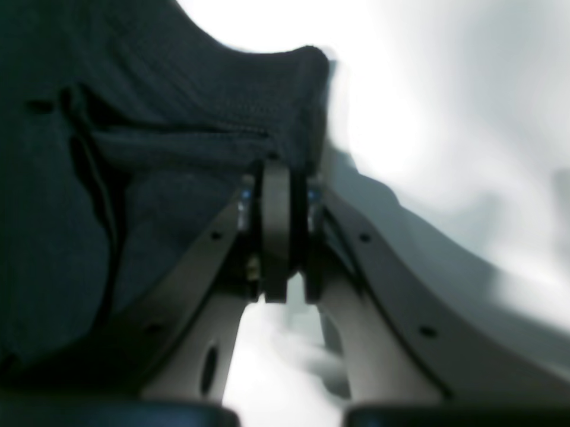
camera-to-spot at (477, 80) distance = 98 millimeters
range to the spot at (461, 156) = 103 millimeters
depth of the spot at (323, 213) = 94 millimeters
3D distance between the spot at (126, 146) and the spot at (396, 177) = 122 millimeters
the spot at (396, 177) depth = 114 millimeters
lens-to-spot at (126, 146) distance = 155 millimeters
the spot at (184, 109) depth estimate = 142 millimeters
camera-to-spot at (408, 169) distance = 112 millimeters
